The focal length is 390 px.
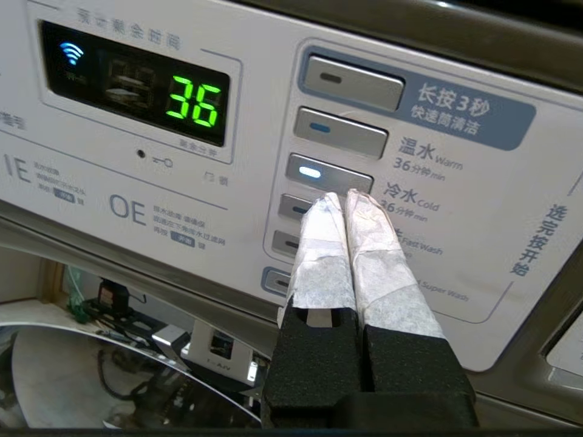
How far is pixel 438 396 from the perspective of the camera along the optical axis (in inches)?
2.57

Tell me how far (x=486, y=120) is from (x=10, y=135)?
174mm

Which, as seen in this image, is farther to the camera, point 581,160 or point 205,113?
point 205,113

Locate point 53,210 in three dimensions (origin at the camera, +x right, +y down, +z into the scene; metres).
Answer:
(-0.103, -0.003, 0.176)

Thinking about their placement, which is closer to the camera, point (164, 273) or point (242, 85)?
point (242, 85)

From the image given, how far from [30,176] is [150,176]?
6.1cm

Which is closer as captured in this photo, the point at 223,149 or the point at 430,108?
the point at 430,108

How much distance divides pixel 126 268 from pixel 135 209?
0.04m

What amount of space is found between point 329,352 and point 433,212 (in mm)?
67

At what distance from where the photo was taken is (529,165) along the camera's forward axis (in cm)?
10.7

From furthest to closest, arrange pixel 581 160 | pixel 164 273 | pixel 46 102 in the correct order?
1. pixel 164 273
2. pixel 46 102
3. pixel 581 160

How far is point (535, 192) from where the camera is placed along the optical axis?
0.11 metres

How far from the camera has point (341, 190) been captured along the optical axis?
5.02 inches

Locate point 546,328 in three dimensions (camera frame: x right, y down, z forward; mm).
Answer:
(90, 39, 134)

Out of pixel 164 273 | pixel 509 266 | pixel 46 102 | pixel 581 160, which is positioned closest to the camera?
pixel 581 160

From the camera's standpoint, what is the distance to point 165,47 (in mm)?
122

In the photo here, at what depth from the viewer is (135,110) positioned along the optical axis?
0.447 feet

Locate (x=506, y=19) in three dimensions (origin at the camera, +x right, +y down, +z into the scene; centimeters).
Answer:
(5.2, -4.8, 9.3)

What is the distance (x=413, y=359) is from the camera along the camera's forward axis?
7.1 centimetres

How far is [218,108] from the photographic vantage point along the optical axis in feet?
0.41

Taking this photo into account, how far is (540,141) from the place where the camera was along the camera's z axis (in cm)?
10.3

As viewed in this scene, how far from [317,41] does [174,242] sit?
9.6cm

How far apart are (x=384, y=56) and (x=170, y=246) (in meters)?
0.11
